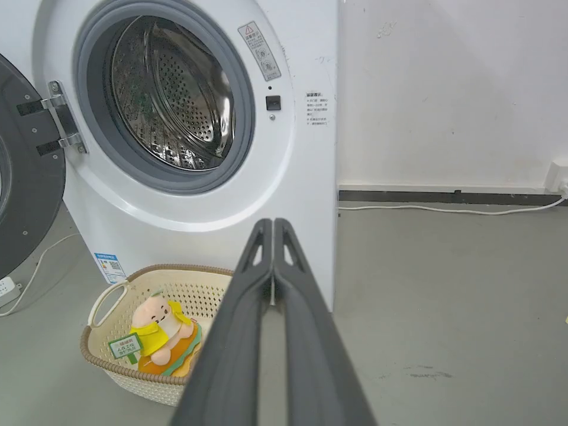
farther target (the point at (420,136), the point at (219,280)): the point at (420,136)
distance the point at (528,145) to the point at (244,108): 0.905 meters
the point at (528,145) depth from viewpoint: 0.887 meters
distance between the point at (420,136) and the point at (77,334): 1.104 meters
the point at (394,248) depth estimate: 0.865 meters
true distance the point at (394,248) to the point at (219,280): 0.525 meters
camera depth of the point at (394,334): 0.633 meters
